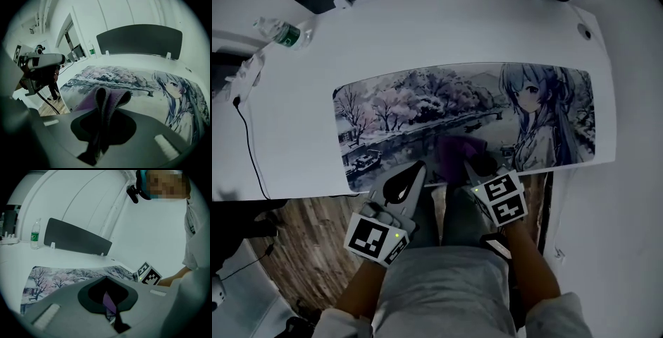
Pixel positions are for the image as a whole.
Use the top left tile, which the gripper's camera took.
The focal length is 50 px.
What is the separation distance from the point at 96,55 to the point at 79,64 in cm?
34.0

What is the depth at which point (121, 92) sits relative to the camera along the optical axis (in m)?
0.082

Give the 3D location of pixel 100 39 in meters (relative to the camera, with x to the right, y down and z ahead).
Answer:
(-0.045, -0.463, 0.443)

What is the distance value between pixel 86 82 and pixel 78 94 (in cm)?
7.3

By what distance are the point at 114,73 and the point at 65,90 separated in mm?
274

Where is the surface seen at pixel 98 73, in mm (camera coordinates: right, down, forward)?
(-39, -49, 266)

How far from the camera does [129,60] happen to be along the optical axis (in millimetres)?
304

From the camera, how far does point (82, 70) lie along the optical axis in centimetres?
37.8

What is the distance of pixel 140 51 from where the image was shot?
337mm

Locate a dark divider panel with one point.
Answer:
[139, 40]

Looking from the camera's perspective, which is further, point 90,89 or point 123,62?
point 123,62

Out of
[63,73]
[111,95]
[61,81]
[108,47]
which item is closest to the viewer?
[111,95]

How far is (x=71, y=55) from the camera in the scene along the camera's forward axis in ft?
3.271

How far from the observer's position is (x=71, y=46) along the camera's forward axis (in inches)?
45.11

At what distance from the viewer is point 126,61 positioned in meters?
0.303

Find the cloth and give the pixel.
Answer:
(110, 98)

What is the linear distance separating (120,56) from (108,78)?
30.4cm

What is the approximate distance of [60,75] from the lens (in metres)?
0.528

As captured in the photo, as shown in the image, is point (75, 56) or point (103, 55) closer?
point (103, 55)
